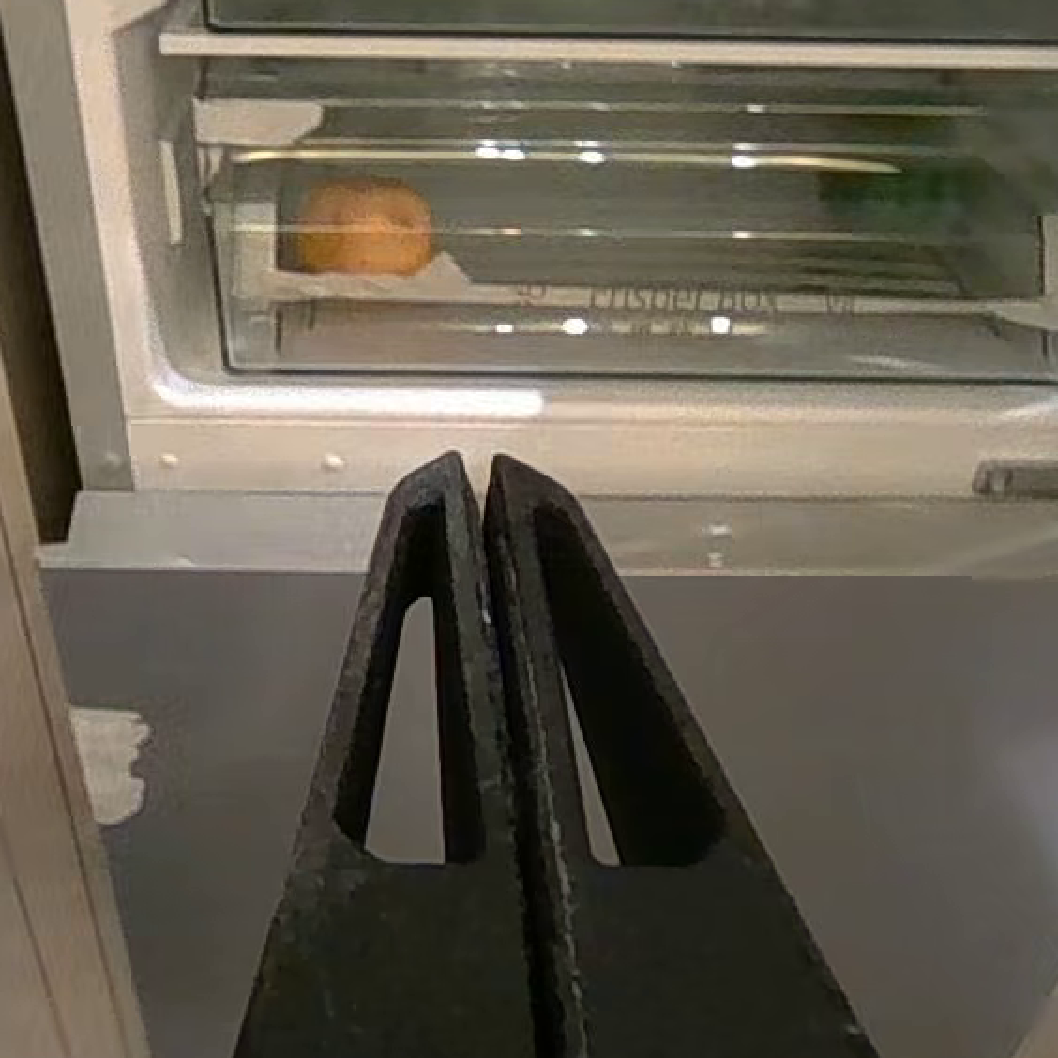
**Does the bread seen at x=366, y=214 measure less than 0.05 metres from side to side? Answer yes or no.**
No

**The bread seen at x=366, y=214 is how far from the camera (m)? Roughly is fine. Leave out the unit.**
0.57

